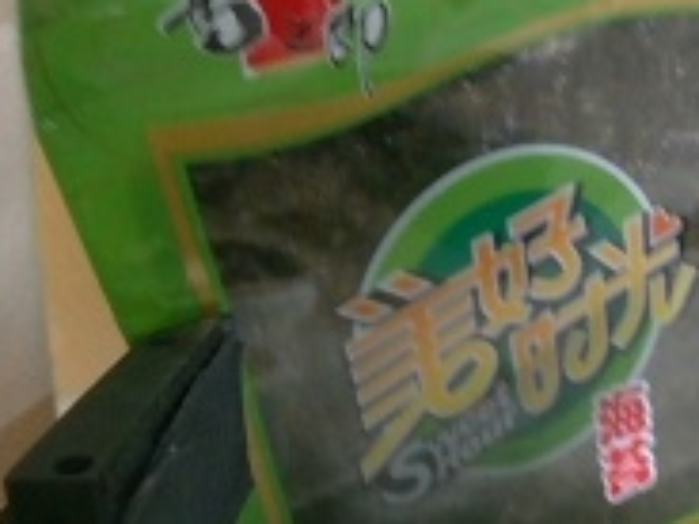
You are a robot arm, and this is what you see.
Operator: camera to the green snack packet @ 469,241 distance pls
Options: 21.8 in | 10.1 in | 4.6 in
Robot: 4.6 in
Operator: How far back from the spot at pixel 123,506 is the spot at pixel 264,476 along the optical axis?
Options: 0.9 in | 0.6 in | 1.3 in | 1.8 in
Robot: 1.8 in
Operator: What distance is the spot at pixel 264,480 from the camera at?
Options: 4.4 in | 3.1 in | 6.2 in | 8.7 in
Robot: 4.4 in
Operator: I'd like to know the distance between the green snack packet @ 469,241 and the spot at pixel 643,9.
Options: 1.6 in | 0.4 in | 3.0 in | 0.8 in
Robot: 1.6 in
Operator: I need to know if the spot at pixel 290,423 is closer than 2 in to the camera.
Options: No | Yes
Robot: No
